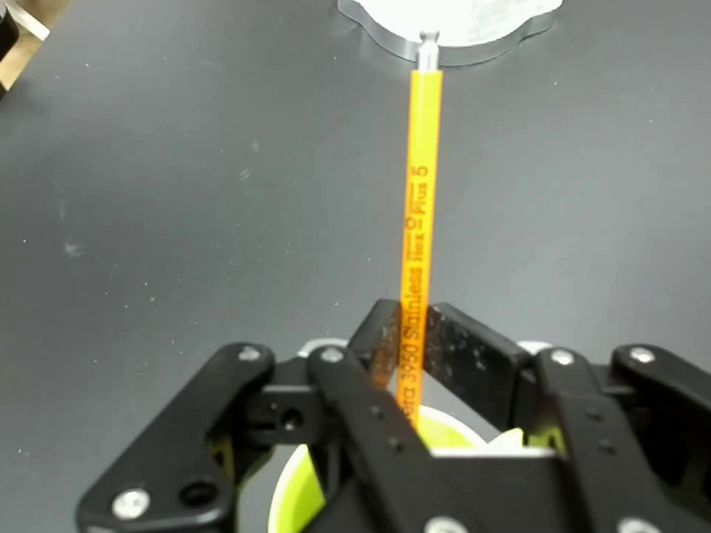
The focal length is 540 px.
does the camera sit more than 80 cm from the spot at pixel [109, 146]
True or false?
False

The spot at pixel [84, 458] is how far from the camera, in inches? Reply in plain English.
The camera is separated from the spot at pixel [84, 458] by 10.9 in.

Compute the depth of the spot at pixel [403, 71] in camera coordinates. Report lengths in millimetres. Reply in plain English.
In camera coordinates, the spot at pixel [403, 71] has a depth of 444 mm.

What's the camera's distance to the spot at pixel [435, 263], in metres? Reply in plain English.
Relative to the camera, the spot at pixel [435, 263] sits at a depth of 0.345 m.

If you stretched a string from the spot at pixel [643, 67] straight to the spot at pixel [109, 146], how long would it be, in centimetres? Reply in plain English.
From the spot at pixel [643, 67] to the spot at pixel [109, 146] it is 41.9 cm.

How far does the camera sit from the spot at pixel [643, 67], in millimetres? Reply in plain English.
The distance from the camera to the spot at pixel [643, 67] is 447 mm.

